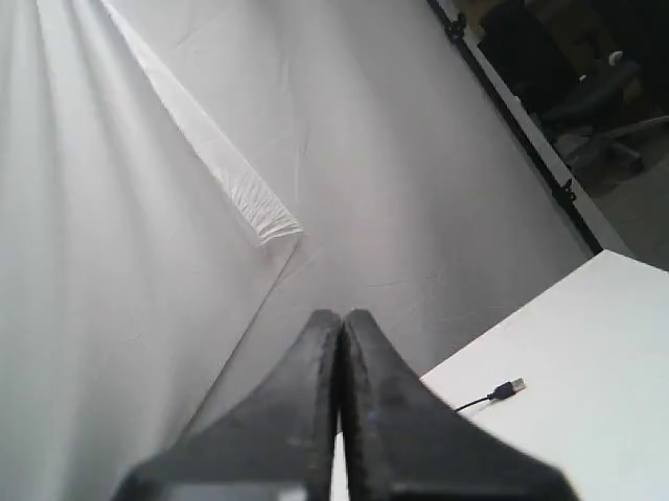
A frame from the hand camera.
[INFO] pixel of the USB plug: (506, 389)
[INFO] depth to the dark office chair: 3.283m
